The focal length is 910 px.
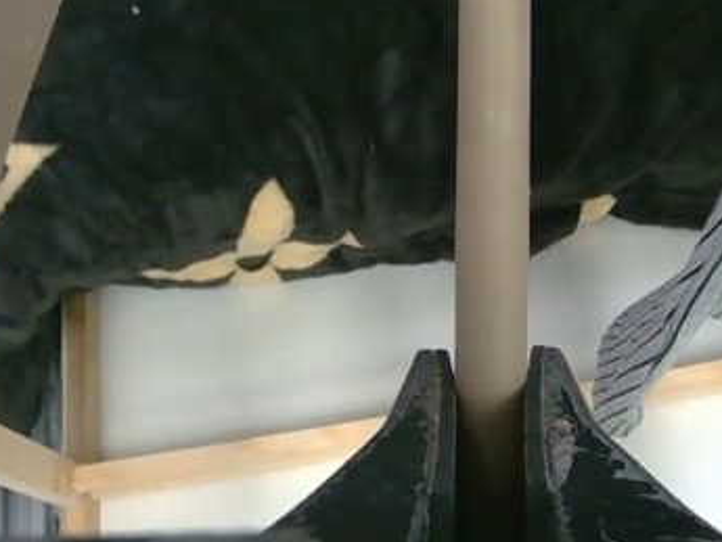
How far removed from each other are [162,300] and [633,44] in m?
0.353

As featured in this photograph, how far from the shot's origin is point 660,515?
0.265ft

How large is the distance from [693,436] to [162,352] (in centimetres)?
35.3

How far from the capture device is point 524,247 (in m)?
0.122

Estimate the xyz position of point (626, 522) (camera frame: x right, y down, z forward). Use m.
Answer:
(0.024, 0.023, 0.079)

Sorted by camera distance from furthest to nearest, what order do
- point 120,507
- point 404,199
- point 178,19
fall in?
point 120,507, point 404,199, point 178,19

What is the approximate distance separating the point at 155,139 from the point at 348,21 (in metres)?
0.118

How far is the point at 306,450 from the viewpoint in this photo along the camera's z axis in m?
0.579

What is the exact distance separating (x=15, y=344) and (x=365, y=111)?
0.252 m

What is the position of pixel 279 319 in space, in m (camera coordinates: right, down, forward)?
(-0.052, 0.032, 0.626)

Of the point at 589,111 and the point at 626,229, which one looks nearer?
the point at 589,111

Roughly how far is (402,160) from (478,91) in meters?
0.401

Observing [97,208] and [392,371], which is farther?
[392,371]

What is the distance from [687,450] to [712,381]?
0.050 metres

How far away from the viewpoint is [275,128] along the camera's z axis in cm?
49.7

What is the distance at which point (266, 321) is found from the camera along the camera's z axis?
2.057 feet

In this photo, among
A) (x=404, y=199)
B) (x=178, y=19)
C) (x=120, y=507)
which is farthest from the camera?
(x=120, y=507)

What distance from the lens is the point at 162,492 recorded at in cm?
59.2

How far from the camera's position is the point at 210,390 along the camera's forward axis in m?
0.613

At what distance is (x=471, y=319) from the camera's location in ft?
0.395

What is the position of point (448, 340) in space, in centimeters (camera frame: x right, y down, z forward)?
(6.0, 4.6, 60.7)

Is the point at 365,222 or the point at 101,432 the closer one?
the point at 365,222

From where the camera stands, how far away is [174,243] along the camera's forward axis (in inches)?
21.44
